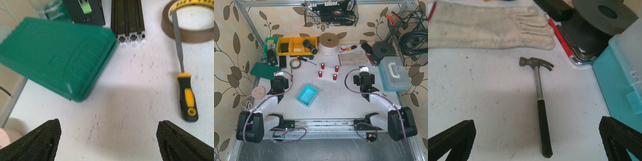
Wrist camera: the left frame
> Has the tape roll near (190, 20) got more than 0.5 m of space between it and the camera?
No.
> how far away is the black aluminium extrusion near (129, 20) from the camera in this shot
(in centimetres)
Roughly 23.2 cm.
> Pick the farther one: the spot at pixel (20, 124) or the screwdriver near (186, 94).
The spot at pixel (20, 124).
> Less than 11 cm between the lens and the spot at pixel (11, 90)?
No.
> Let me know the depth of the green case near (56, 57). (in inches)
Roughly 7.7 in.
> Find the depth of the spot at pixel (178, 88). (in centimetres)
Roughly 17.7 cm.
